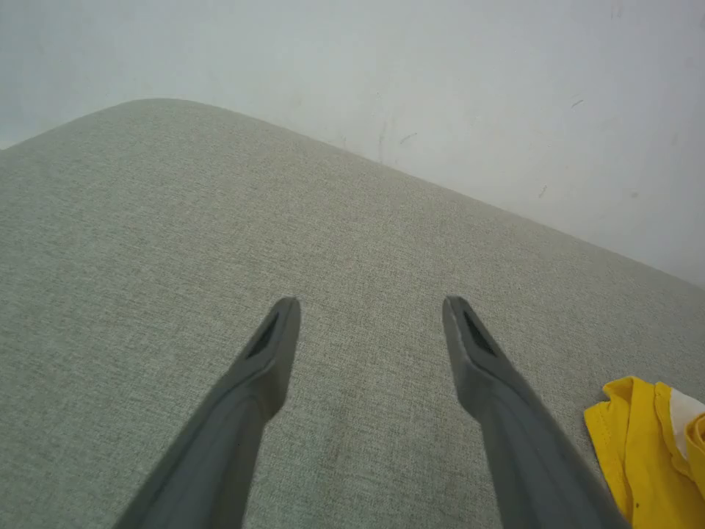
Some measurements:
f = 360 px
| depth to the point at column 169, row 375 (cm) | 19 |
| estimated depth of the point at column 623, row 479 (cm) | 18 |
| the point at column 156, row 202 vs the point at column 330, row 481 nearer camera | point at column 330, row 481 |
| the point at column 670, row 76 z distance from camera (cm) | 40 |
| distance between the point at column 409, row 425 and the point at column 169, row 375 (cm) | 12 |
| depth at the point at column 542, row 111 (cm) | 47 |
| the point at column 409, row 425 z-depth (cm) | 19 |
